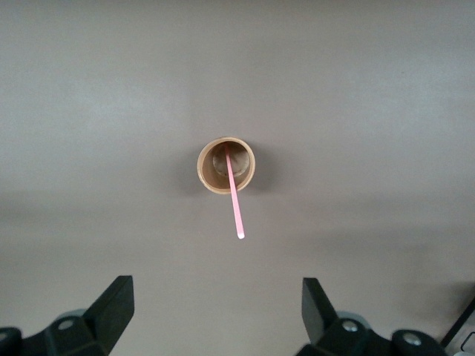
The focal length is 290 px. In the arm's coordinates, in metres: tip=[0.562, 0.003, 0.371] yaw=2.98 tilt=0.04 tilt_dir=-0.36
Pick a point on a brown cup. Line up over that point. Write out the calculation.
Brown cup: pixel (213, 157)
Where the gripper would land: (239, 189)
Error right in the image ≈ -0.044 m
Error up in the image ≈ 0.061 m
Image right, in the arm's axes = (cos(yaw), sin(yaw)) = (cos(2.98), sin(2.98)) = (-0.987, 0.161)
Image up, in the arm's axes = (-sin(yaw), cos(yaw)) = (-0.161, -0.987)
Move = error right × image right + error up × image up = -0.044 × (-0.987, 0.161) + 0.061 × (-0.161, -0.987) = (0.034, -0.067) m
Target = tip + move = (0.562, 0.003) + (0.034, -0.067) = (0.596, -0.064) m
Distance to move = √(0.034² + (-0.067)²) = 0.075 m
Already lined up (within 0.02 m)? 0.075 ≥ 0.02, so no
